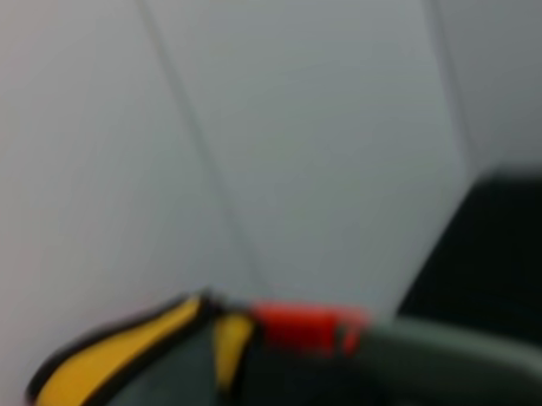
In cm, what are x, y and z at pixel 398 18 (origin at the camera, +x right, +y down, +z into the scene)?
(12.3, -17.8, 69.2)

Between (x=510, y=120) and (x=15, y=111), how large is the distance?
54.5 centimetres

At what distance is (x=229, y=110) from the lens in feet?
1.598

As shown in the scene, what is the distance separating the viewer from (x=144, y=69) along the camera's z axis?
0.424 m

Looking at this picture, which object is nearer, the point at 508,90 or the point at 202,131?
the point at 202,131

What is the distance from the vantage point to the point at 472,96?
74.9 centimetres

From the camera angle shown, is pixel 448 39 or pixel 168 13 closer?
pixel 168 13

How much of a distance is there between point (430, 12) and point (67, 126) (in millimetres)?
453

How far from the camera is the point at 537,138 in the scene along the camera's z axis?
0.752 m

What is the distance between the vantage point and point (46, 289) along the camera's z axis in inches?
14.90

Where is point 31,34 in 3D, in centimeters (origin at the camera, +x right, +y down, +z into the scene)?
(-12.0, -8.5, 36.3)

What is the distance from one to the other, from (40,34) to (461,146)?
534 mm

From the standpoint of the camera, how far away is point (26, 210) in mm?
367

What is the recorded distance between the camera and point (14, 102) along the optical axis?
0.357 metres

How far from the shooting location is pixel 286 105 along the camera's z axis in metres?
0.543

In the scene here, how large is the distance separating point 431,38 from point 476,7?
2.08 inches

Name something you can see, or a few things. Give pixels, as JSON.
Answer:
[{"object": "towel", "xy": [118, 355]}]

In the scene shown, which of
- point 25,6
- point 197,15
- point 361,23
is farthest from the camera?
point 361,23
